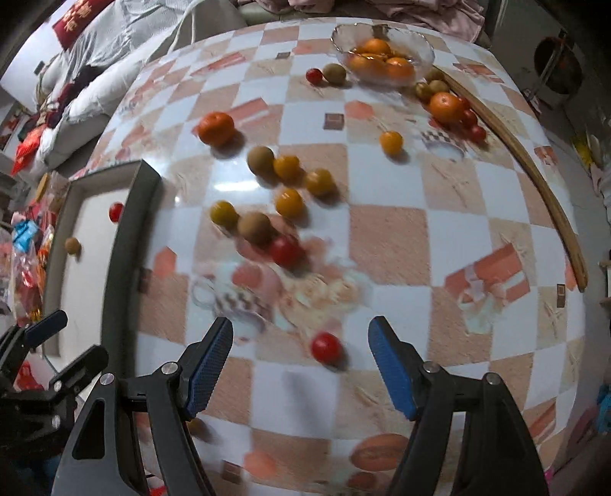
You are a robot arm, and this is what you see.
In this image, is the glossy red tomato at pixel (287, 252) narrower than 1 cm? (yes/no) no
